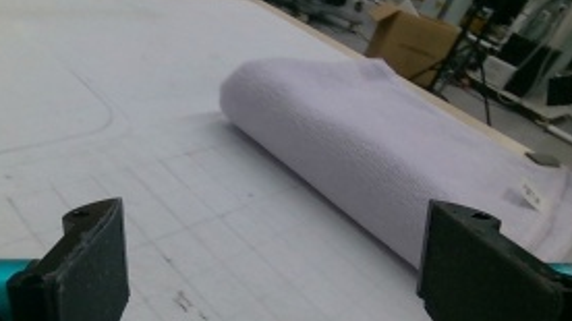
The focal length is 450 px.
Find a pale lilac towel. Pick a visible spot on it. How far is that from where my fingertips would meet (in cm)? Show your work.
Where the fingertips would meet: pixel (268, 236), depth ≈ 11.4 cm
Pale lilac towel: pixel (384, 152), depth ≈ 22.8 cm
Forward = object depth - fingertip depth = 22.8 - 11.4 = 11.4 cm
Right of the fingertips ≈ 6.9 cm
Down from the fingertips ≈ -3.5 cm
Total distance = √(forward² + right² + down²) = √(11.4² + 6.9² + (-3.5)²) = 13.8 cm
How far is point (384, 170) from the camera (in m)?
0.225
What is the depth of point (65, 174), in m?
0.208
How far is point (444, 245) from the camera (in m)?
0.090
